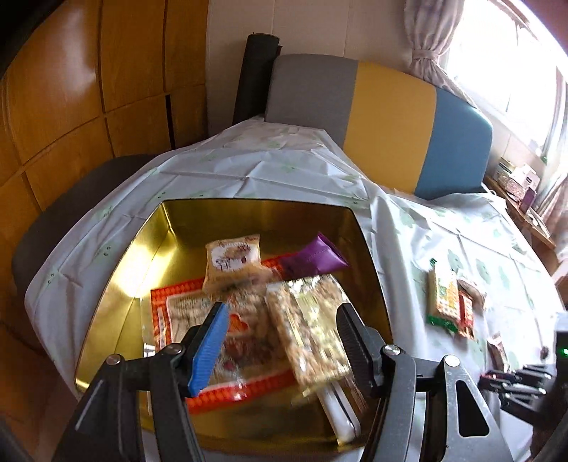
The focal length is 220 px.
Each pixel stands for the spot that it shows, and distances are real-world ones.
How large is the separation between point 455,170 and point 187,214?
1084 mm

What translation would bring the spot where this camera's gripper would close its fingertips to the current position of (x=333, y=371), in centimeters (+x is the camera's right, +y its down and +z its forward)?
(3.8, 5.6, 0.8)

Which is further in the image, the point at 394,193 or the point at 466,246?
the point at 394,193

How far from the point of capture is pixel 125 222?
1.034 ft

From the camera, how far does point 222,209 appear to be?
0.293m

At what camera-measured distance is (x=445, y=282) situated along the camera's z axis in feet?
0.804

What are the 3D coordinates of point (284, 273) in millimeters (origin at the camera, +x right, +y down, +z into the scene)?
(3, 29, 243)

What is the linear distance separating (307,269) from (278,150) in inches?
15.02

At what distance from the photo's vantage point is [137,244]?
227 millimetres

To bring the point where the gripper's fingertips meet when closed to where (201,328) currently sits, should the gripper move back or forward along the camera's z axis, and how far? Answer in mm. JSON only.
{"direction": "back", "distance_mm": 42}

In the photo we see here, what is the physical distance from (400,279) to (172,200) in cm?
33.2

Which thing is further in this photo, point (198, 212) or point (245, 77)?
point (245, 77)

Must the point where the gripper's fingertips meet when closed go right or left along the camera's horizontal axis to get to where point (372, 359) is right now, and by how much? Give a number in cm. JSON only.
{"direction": "right", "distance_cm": 3.3}

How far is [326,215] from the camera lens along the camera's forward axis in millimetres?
292

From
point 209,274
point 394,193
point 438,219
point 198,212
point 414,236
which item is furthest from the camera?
point 394,193

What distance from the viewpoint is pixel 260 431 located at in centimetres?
13.7

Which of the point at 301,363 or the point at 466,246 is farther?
the point at 466,246

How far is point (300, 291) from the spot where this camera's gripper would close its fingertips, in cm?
6.6

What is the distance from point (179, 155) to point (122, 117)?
1.524 feet

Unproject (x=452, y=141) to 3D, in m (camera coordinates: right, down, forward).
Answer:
(0.768, -0.476, 0.666)

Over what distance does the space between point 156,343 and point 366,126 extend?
98.0 cm

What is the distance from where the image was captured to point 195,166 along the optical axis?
0.458m

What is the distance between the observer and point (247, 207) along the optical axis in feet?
0.953

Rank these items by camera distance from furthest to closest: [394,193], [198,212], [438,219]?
[394,193] > [438,219] > [198,212]

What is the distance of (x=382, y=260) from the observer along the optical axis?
287 millimetres

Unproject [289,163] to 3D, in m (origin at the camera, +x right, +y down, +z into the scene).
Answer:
(0.019, -0.195, 0.481)

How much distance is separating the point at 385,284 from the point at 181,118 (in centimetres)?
122.1
